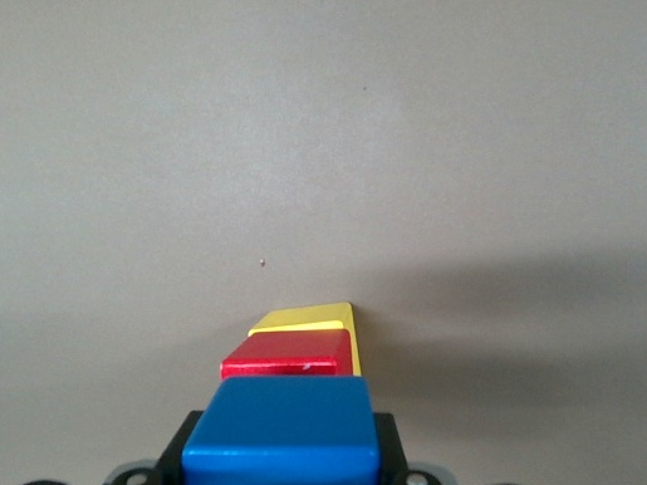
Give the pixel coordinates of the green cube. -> Not found
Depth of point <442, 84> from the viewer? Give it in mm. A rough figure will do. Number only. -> 266
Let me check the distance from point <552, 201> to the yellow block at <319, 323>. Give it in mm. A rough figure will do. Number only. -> 143
